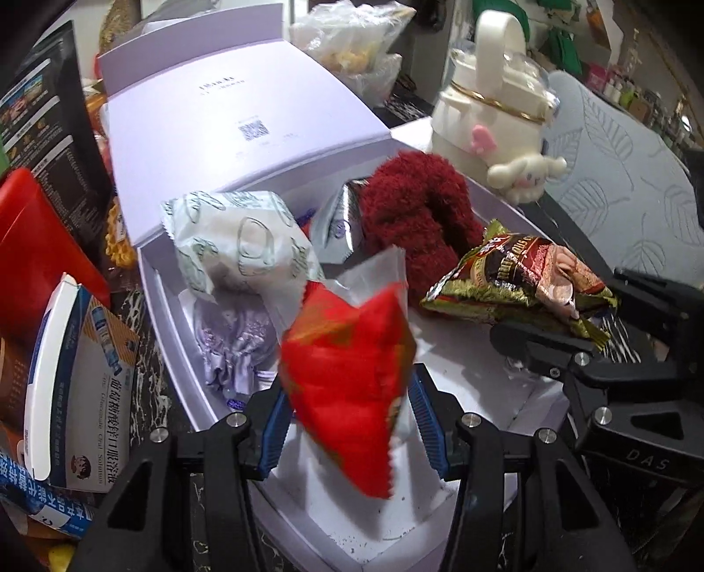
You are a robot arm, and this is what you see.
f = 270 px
How far does point (487, 410) lie from the point of view of this shot?
138mm
Report the depth value at point (500, 219).
172mm
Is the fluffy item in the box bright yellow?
No, it's dark red.
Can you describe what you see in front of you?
A pale lavender box sits open on a cluttered dark surface, holding a fluffy dark red item and several small packets. A shiny red packet is between my black gripper fingers, above the box. Around the box are cartons, bags and a cream-coloured container decorated with a small white character with long ears.
Are the camera and the open lavender gift box at (149, 281) more than 200mm apart? Return a boolean.
false
